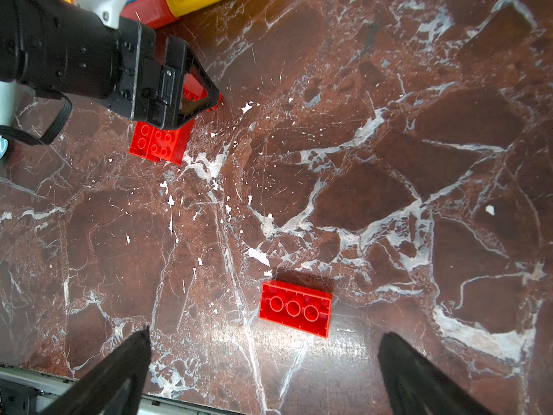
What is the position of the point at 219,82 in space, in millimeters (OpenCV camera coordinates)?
(-71, -142, 282)

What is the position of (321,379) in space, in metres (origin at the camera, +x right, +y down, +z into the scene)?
(0.042, 0.152, 0.223)

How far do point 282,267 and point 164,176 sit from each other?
7.34 inches

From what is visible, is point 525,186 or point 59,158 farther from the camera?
point 59,158

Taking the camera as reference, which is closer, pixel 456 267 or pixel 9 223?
pixel 456 267

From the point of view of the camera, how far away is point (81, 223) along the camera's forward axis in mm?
331

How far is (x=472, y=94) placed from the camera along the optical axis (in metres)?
0.21

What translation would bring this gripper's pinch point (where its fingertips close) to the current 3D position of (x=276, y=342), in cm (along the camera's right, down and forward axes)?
(0.5, 7.7, 14.3)

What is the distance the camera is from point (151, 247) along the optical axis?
0.955 feet

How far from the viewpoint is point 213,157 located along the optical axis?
0.906 ft

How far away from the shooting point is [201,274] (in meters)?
0.27

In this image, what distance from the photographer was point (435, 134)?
0.21 meters

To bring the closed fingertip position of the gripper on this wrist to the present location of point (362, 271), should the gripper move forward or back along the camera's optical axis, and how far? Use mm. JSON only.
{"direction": "forward", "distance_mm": 127}

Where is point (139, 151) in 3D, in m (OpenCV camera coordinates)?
(-0.175, -0.066, 0.285)

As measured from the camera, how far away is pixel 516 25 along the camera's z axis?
0.673ft

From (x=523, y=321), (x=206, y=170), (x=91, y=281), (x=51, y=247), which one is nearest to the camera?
(x=523, y=321)

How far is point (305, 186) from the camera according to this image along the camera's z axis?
9.54 inches

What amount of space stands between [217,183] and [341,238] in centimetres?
15.0

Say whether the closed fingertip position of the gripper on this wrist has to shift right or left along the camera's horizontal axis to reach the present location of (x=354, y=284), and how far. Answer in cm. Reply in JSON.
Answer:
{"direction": "right", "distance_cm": 7.8}

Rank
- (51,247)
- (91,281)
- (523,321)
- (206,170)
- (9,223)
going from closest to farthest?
(523,321) → (206,170) → (91,281) → (51,247) → (9,223)

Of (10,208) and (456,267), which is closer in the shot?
(456,267)

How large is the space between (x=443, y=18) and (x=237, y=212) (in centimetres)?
25.6

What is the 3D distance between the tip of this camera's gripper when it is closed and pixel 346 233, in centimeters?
15.3

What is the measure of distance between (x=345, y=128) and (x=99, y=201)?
1.127 ft

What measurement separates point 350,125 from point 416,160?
66 mm

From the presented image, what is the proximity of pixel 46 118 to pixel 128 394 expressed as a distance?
0.50 m

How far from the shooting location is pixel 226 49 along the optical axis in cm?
28.3
